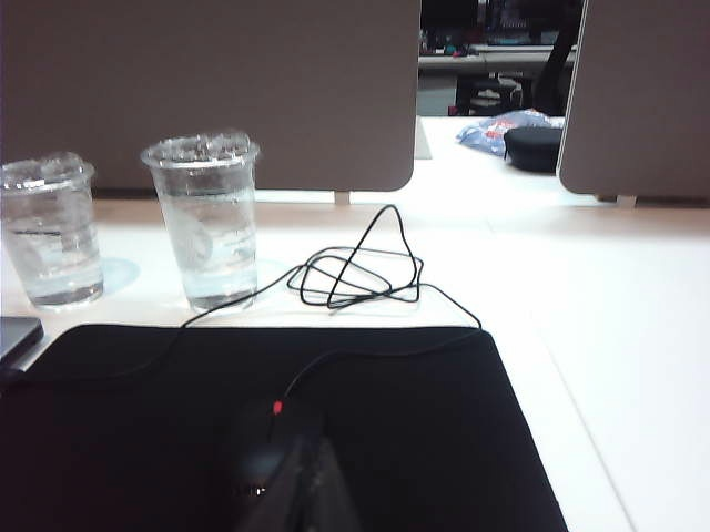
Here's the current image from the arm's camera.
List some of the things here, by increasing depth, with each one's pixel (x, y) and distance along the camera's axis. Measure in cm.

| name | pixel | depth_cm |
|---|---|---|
| black computer mouse | [261, 435] | 29.2 |
| black mouse pad | [440, 440] | 31.6 |
| clear plastic cup | [204, 183] | 40.0 |
| clear plastic cup | [49, 233] | 43.3 |
| black cable | [343, 294] | 49.1 |
| gray laptop | [326, 89] | 65.5 |
| gray laptop | [638, 119] | 65.6 |
| black pouch | [530, 149] | 87.3 |
| plastic bag | [487, 134] | 105.6 |

